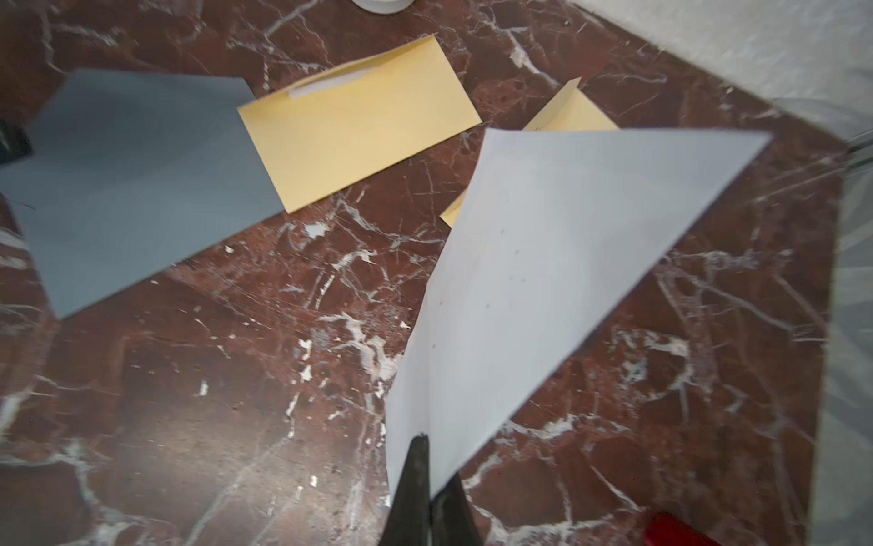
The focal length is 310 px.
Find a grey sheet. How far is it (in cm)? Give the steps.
Position in the image: (141, 180)
Edge pixels: (88, 69), (180, 259)
Apparent size = √((180 − 88)² + (259 − 69)²) = 211 px
Physical size ≈ 19.7 cm
Distance = focal length × physical size ÷ apparent size = 310 × 19.7 ÷ 211 = 28.9 cm
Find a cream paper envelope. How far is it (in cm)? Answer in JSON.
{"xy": [571, 112], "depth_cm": 35.0}
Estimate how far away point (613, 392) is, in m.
0.30
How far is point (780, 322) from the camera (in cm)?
34.3
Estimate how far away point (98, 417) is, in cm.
24.6
